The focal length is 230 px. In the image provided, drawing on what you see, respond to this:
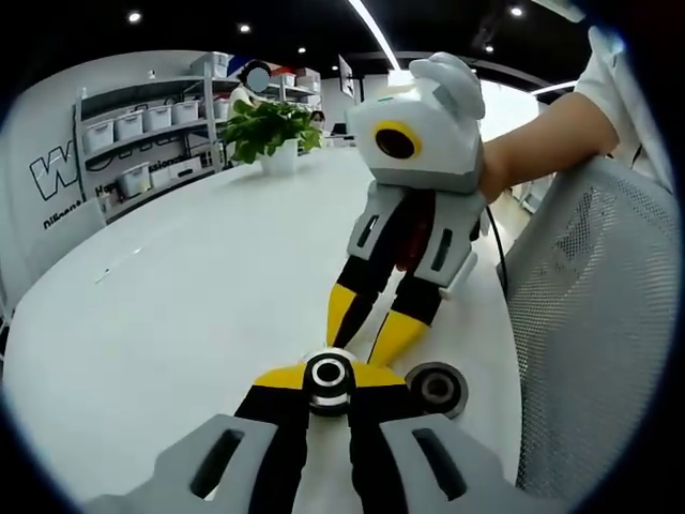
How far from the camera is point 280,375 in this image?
0.304 ft

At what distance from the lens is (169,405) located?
0.338 ft

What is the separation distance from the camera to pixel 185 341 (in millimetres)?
156

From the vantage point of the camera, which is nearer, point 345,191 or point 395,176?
point 395,176

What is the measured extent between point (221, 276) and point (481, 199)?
25.9 cm

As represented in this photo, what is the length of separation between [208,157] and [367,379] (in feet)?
9.681

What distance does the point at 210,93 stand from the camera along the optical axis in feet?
5.201

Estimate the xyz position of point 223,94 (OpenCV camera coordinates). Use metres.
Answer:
(-1.574, -2.266, 2.186)

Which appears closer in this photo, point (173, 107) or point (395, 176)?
point (395, 176)

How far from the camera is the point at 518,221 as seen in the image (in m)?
2.403

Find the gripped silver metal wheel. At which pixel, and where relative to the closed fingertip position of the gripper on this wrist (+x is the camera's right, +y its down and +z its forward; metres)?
(329, 375), offset (-0.009, 0.008, 0.004)

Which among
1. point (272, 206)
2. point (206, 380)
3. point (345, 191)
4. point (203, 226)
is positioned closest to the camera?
point (206, 380)

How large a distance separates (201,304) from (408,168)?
217mm

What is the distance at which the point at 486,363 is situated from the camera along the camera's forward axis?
13.0 cm

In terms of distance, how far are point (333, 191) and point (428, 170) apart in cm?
41.7

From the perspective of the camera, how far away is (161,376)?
0.122 m

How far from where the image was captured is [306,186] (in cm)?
55.8

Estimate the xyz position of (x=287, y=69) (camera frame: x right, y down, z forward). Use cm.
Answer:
(-98.7, -371.1, 315.2)

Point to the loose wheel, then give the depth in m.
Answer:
[436,389], 0.104 m
